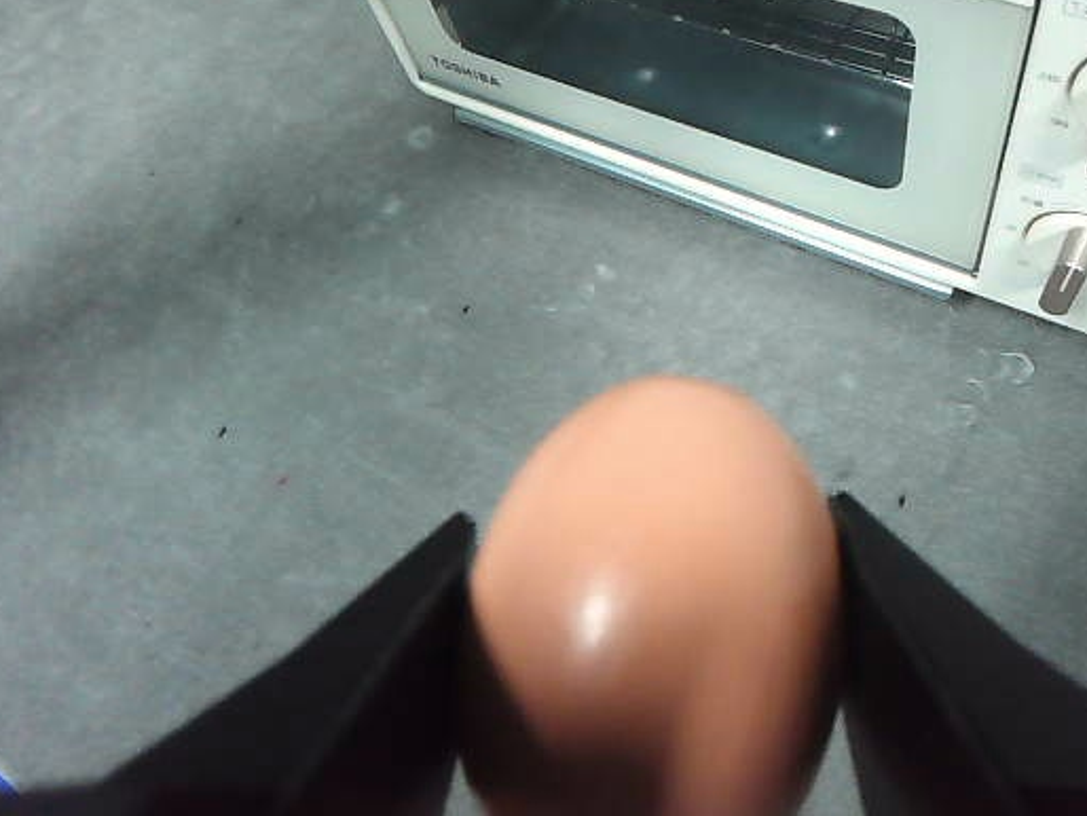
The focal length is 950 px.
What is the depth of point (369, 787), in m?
0.081
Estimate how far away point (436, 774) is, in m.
0.099
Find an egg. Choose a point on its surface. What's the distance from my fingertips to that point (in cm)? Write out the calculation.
Where the fingertips would meet: pixel (652, 534), depth: about 12.3 cm
Egg: pixel (654, 584), depth: about 9.1 cm
Forward = object depth - fingertip depth = 9.1 - 12.3 = -3.2 cm
Right of the fingertips: about 0.0 cm
Down from the fingertips: about -0.3 cm
Straight-line distance = sqrt(forward^2 + right^2 + down^2) = sqrt((-3.2)^2 + 0.0^2 + (-0.3)^2) = 3.2 cm
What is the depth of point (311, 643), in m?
0.087
